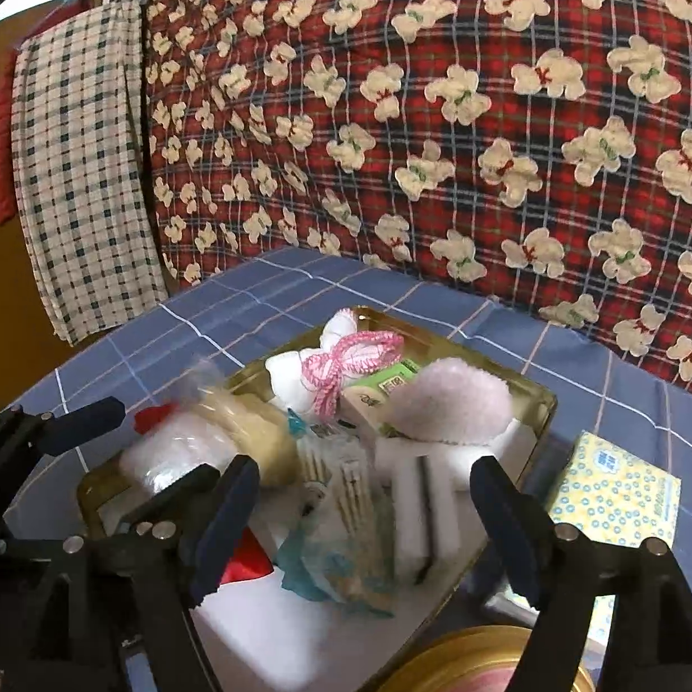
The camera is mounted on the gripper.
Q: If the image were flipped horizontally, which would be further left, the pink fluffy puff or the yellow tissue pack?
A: the yellow tissue pack
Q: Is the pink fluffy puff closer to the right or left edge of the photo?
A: right
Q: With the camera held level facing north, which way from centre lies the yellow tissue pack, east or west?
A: east
